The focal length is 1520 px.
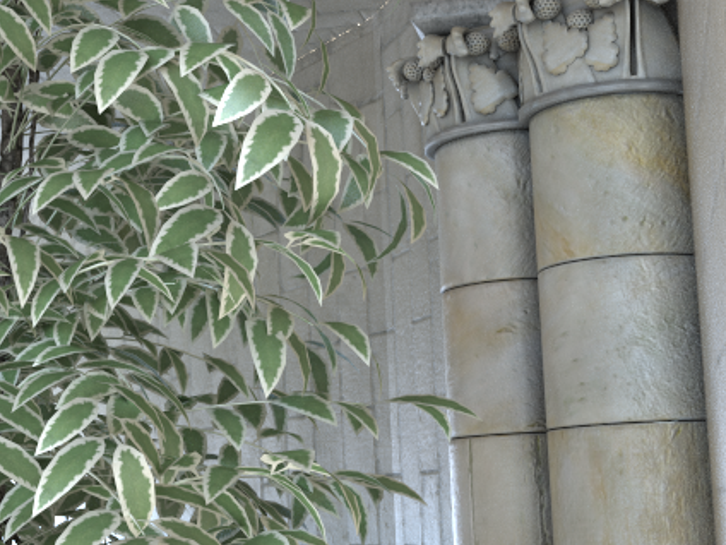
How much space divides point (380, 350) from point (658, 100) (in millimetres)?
5191

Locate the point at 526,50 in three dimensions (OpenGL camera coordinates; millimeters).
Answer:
(237, 321, -2210)

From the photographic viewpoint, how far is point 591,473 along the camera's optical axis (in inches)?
82.5

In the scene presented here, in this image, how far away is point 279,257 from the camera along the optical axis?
8214mm

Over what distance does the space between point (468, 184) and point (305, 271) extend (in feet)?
4.34

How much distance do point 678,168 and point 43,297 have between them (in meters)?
1.33

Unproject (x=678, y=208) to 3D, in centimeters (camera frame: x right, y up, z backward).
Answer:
(44, 9, -213)

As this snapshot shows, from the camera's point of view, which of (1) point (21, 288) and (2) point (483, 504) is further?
(2) point (483, 504)

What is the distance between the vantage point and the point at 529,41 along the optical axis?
2196 mm

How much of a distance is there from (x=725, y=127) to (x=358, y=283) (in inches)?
249

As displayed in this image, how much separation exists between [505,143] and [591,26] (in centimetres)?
25

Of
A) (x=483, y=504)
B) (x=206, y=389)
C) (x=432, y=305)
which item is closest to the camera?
(x=483, y=504)

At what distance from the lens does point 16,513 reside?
90 cm

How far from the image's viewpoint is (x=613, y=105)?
7.04ft

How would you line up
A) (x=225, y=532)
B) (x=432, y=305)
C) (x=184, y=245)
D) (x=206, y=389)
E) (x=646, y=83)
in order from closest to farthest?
(x=184, y=245) → (x=225, y=532) → (x=646, y=83) → (x=432, y=305) → (x=206, y=389)

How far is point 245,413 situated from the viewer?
1.23 metres

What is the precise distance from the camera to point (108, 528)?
89cm

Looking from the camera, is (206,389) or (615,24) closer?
(615,24)

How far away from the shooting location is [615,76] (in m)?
2.14

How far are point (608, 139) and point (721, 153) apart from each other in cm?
88

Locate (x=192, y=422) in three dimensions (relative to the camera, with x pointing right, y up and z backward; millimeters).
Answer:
(-1022, -900, -9078)

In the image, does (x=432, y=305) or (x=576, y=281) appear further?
(x=432, y=305)

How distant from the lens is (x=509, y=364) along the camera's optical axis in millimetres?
2276
